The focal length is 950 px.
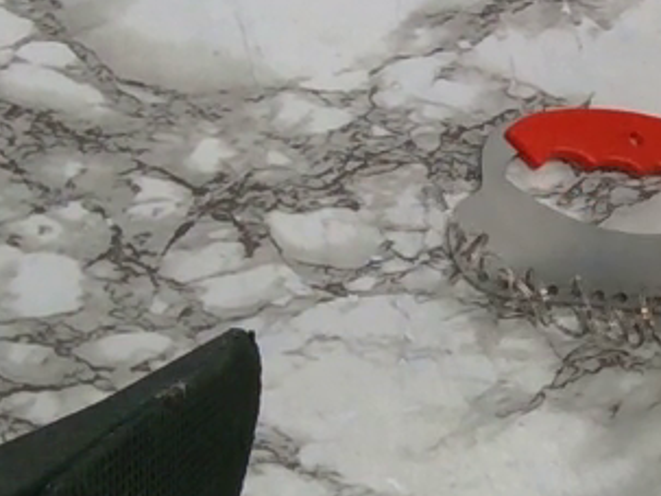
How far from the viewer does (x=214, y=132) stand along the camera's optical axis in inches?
13.47

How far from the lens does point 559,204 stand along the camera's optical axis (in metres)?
0.369

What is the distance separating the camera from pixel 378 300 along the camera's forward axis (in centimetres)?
33.3

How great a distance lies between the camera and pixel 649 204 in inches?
15.01

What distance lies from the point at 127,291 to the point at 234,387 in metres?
0.181

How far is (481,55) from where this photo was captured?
38.7cm

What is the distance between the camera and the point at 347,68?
36.7cm

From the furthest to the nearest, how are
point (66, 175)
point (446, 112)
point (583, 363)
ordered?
point (446, 112), point (583, 363), point (66, 175)

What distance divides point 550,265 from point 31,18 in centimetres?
20.1

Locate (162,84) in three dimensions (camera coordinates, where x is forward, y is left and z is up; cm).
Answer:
(34.4, 5.6, 5.7)

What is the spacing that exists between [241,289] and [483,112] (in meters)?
0.124

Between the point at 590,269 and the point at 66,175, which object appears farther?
the point at 590,269

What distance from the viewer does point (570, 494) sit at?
12.71 inches

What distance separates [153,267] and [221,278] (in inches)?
0.83

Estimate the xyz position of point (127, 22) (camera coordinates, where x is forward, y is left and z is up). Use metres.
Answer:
(0.350, 0.069, 0.079)

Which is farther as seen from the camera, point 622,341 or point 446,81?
point 446,81

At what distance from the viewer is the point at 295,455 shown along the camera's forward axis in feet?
1.003

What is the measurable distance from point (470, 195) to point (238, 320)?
10.1cm

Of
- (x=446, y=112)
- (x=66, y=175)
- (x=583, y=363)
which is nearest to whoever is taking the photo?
(x=66, y=175)

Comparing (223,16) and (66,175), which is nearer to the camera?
(66,175)

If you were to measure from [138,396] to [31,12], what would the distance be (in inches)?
10.11

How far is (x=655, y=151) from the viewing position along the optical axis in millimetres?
387

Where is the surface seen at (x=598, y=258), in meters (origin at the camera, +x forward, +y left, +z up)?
(0.363, -0.106, -0.004)
